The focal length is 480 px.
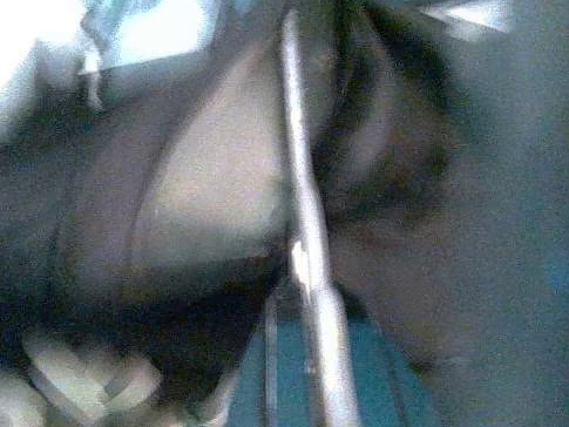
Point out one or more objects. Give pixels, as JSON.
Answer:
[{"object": "thin metal wire", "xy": [302, 250]}]

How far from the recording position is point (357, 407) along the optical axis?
0.219 feet

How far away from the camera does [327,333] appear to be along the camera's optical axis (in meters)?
0.074

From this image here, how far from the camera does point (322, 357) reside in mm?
72

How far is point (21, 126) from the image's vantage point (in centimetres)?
16.3

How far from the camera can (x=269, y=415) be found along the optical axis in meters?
0.065

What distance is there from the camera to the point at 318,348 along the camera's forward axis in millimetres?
73

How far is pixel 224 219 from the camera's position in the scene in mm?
117

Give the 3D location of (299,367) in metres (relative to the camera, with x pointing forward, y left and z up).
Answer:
(0.071, -0.002, -0.023)

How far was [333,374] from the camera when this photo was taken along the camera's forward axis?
7.0 centimetres

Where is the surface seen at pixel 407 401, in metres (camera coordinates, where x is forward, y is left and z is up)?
(0.068, -0.017, -0.027)
